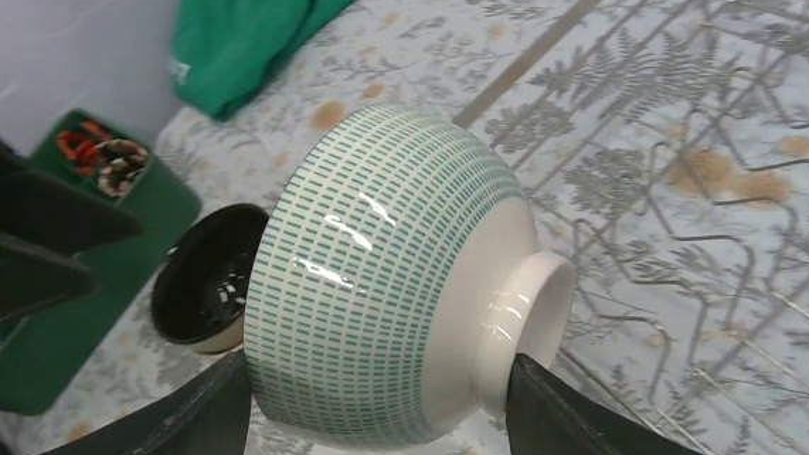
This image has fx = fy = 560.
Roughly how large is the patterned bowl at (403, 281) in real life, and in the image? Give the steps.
Actual size ≈ 9.0 cm
Opposite edges: (348, 446), (472, 136)
Size in pixels = sqrt((472 - 348)^2 + (446 - 136)^2) = 334 px
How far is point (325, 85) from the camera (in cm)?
60.9
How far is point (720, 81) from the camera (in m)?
0.405
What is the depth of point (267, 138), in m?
0.611
